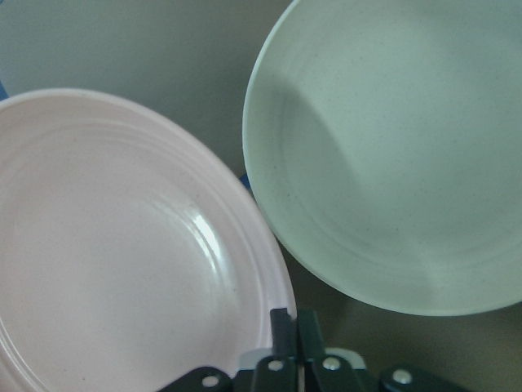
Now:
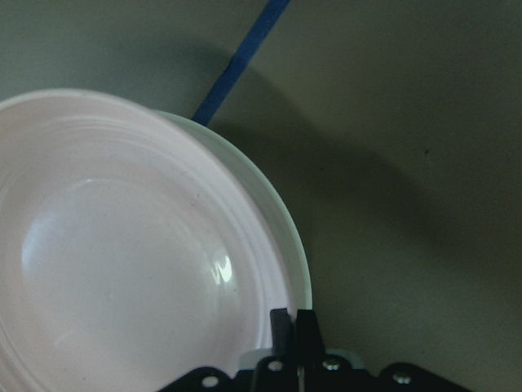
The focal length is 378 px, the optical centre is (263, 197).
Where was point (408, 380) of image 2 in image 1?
on the gripper
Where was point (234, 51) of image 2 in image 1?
out of view
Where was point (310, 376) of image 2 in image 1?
on the gripper
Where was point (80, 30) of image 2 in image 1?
out of view
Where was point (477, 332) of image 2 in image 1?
out of view
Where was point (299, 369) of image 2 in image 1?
on the gripper
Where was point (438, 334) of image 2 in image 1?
out of view
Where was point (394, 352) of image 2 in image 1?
out of view
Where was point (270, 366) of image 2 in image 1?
on the gripper
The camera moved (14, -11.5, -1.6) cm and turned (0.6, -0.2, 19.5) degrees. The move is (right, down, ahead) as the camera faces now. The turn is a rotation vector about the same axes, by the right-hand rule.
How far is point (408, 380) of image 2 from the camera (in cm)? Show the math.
In image 1: it moves with the camera, so can't triangulate
Depth by eye: about 10.3 cm
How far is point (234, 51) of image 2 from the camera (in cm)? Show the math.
In image 1: out of view, so can't triangulate
Depth by eye: about 21.2 cm
